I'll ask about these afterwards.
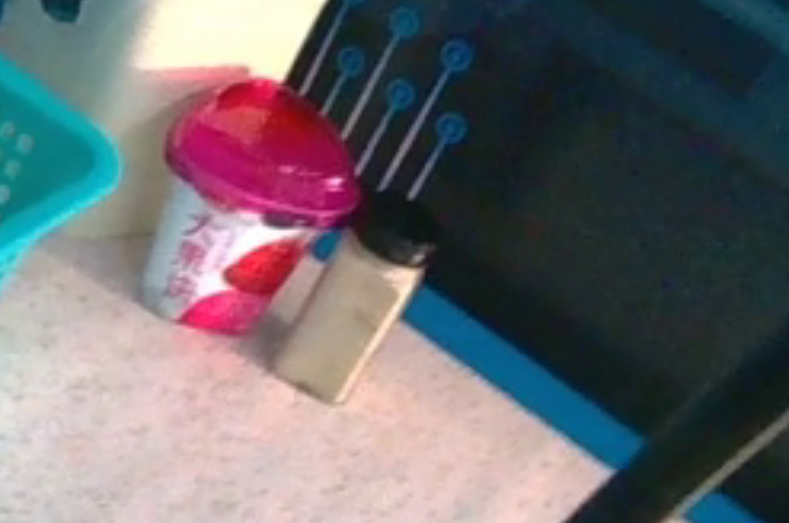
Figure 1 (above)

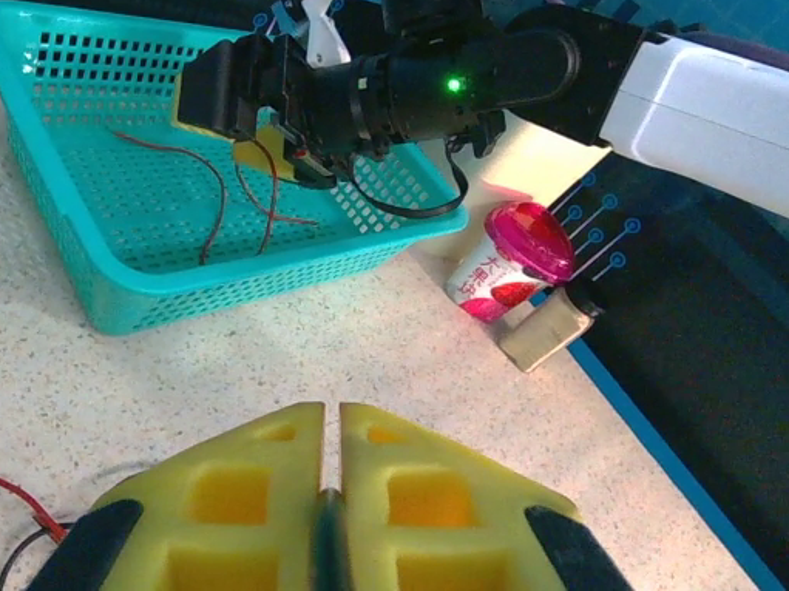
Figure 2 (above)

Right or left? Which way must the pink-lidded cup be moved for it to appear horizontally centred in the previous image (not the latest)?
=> Right
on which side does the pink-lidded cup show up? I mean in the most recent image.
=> Right
